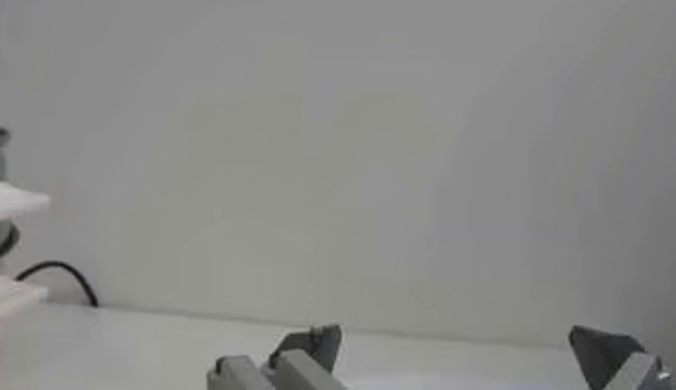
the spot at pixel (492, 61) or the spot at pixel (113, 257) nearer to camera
The spot at pixel (492, 61) is nearer.
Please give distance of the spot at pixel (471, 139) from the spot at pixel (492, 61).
Looks like 8 cm.
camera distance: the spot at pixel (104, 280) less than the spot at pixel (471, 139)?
No.
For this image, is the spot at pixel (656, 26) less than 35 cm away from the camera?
No.
